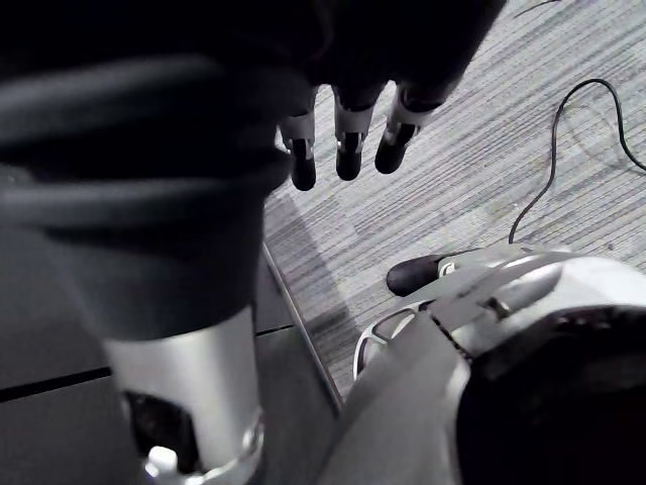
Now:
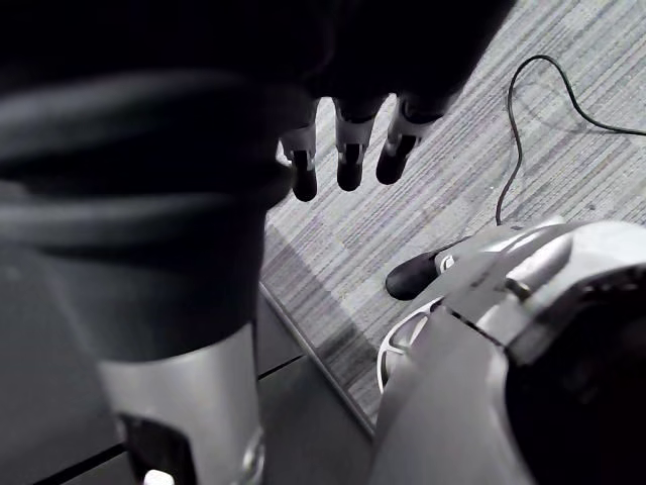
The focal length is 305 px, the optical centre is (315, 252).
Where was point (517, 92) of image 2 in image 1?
[566, 112]
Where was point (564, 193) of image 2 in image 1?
[586, 226]
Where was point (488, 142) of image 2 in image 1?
[523, 158]
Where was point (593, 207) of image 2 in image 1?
[611, 247]
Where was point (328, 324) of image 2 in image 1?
[322, 303]
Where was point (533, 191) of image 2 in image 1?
[556, 217]
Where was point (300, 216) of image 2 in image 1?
[317, 192]
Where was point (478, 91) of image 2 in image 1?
[527, 103]
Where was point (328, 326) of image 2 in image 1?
[322, 305]
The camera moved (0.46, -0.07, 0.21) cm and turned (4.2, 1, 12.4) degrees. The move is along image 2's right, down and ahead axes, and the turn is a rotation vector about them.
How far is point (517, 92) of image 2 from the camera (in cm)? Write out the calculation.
Match in image 1: (566, 112)
Lens distortion: small
Without the rotation = (566, 112) rotated by (-4.2, -1, -12.4) degrees = (517, 93)
Parallax in y = 93 − 92 = 1 px, too small to triangulate
Depth ≈ 56.5 cm
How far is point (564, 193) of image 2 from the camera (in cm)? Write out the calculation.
Match in image 1: (586, 226)
Lens distortion: small
Without the rotation = (586, 226) rotated by (-4.2, -1, -12.4) degrees = (565, 193)
Parallax in x = 565 − 564 = 1 px, too small to triangulate
Depth ≈ 52.8 cm
